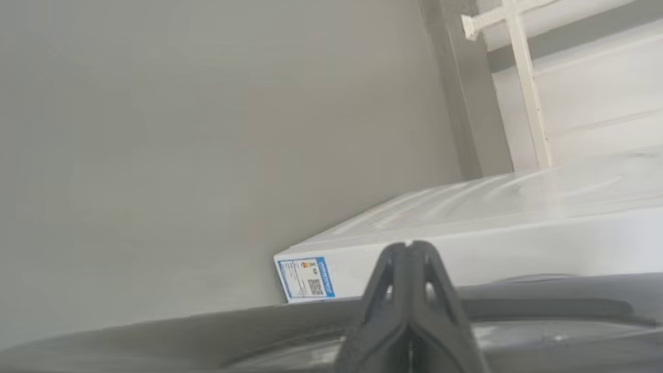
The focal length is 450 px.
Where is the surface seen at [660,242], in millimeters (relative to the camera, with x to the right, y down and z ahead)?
(295, 52, 350)

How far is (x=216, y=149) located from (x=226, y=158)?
1.9 centimetres

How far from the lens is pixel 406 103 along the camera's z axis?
101.2 cm

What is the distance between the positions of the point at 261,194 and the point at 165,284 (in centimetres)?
19.1

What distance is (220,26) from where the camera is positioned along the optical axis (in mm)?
717

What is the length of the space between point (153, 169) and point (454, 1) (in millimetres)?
810

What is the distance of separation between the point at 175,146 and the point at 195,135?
0.034 m

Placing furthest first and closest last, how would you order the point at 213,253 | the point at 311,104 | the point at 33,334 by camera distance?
the point at 311,104
the point at 213,253
the point at 33,334

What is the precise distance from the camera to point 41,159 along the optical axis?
538mm

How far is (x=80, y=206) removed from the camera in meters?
0.554

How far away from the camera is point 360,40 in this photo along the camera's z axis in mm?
939

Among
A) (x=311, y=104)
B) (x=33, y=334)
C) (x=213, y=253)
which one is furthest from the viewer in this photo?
(x=311, y=104)

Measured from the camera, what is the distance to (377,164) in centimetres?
90.5

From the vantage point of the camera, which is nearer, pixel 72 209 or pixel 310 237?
pixel 72 209

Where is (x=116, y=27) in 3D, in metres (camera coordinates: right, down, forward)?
(-0.268, -0.202, 0.611)

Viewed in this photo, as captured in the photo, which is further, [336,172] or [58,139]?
[336,172]

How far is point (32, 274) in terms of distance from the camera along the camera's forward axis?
20.16 inches

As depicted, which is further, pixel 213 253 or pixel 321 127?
pixel 321 127

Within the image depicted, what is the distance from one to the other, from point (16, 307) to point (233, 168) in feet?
0.969

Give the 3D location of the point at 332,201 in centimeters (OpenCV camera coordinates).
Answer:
(0.5, 2.7, 80.9)

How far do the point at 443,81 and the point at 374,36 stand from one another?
23.9cm

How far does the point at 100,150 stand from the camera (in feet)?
1.897

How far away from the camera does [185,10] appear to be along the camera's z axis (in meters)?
0.682
